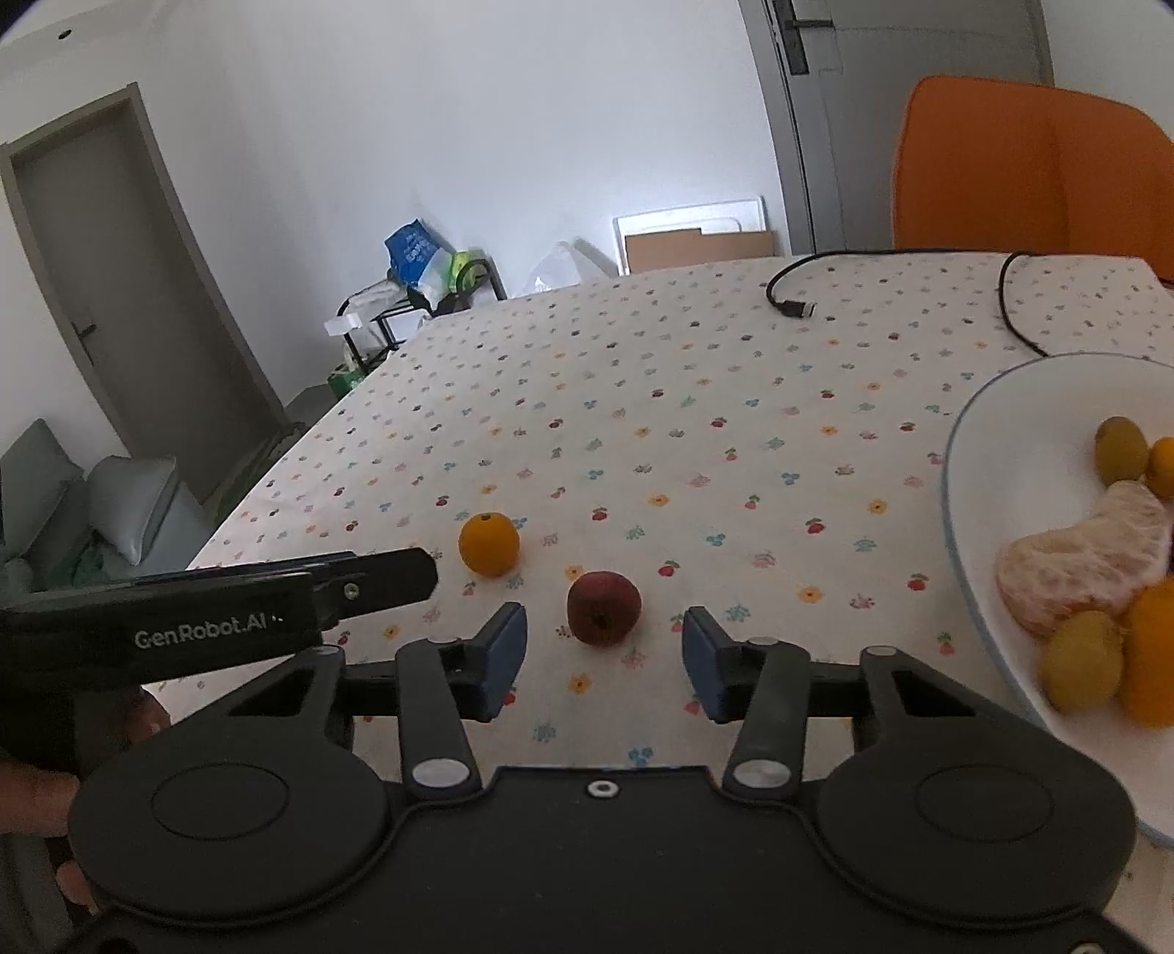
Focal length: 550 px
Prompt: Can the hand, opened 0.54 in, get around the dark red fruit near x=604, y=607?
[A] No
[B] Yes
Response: [A]

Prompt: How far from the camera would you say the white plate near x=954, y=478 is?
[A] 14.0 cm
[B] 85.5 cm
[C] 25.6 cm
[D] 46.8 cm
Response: [A]

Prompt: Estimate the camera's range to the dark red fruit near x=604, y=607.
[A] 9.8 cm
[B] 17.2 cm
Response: [B]

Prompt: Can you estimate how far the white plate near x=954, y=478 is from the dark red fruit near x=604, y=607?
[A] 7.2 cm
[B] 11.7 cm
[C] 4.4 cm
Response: [B]

